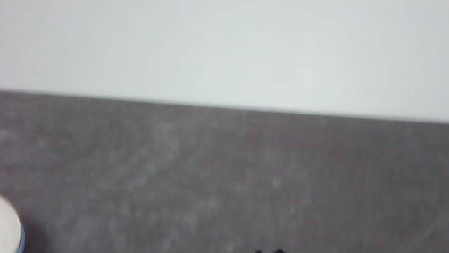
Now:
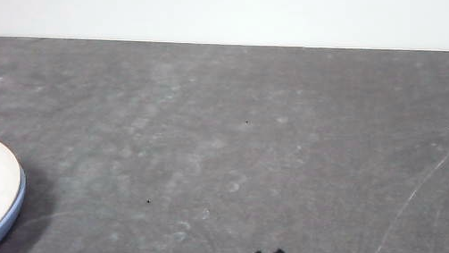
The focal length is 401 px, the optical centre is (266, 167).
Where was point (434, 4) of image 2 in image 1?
[420, 79]
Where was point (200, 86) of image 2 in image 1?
[199, 146]
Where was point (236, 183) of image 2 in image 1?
[230, 245]
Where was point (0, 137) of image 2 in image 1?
[1, 192]
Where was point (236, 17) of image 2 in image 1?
[236, 83]
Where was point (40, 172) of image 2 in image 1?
[39, 229]
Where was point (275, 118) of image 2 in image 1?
[270, 180]
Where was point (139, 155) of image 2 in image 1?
[137, 213]
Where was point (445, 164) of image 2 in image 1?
[433, 232]
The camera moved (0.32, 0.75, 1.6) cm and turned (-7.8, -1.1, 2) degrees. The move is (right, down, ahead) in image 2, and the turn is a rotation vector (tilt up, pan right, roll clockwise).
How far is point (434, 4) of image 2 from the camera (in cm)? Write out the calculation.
Match in image 1: (420, 79)
Lens distortion: small
Without the rotation = (420, 79) rotated by (7.8, 1.1, -2) degrees = (431, 13)
Parallax in y = 13 − 4 = 9 px, too small to triangulate
Depth by eye ≈ 64.7 cm
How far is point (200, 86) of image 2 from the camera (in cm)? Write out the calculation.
Match in image 1: (199, 146)
Lens distortion: small
Without the rotation = (199, 146) rotated by (7.8, 1.1, -2) degrees = (204, 93)
Parallax in y = 93 − 86 = 7 px, too small to triangulate
Depth by eye ≈ 55.6 cm
